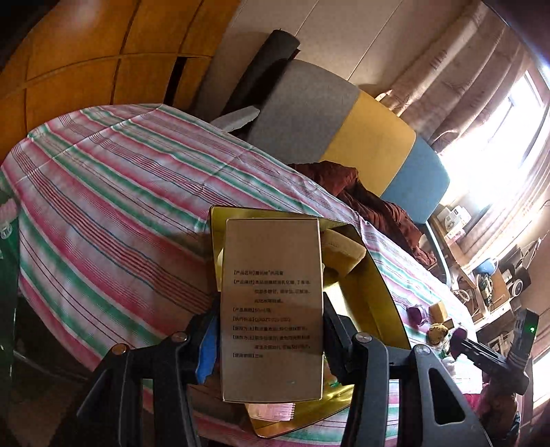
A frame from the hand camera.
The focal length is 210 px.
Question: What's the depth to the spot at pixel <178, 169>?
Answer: Roughly 14.1 inches.

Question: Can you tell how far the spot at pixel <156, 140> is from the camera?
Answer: Roughly 15.3 inches.

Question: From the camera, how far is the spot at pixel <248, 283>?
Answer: Roughly 4.4 inches.

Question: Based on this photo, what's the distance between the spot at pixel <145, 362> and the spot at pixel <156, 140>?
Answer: Roughly 18.5 inches.

